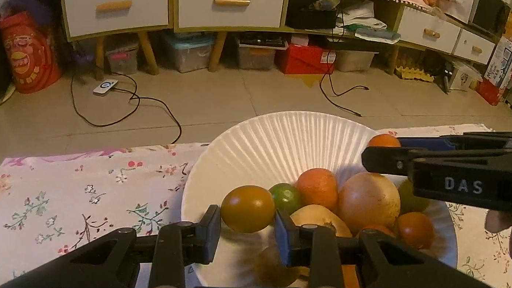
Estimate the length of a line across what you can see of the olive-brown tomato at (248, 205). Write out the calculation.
Physical size ≈ 2.7 cm
Endpoints: (248, 185), (248, 233)
Apparent size = 233 - 185 = 48 px
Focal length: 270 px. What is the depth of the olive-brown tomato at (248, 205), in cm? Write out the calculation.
Depth = focal length × physical size / apparent size = 270 × 2.7 / 48 = 15.2 cm
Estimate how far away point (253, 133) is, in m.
0.23
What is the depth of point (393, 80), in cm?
117.3
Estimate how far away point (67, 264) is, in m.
0.06
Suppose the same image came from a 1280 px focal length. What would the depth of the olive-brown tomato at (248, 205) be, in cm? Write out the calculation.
Depth = focal length × physical size / apparent size = 1280 × 2.7 / 48 = 72.0 cm
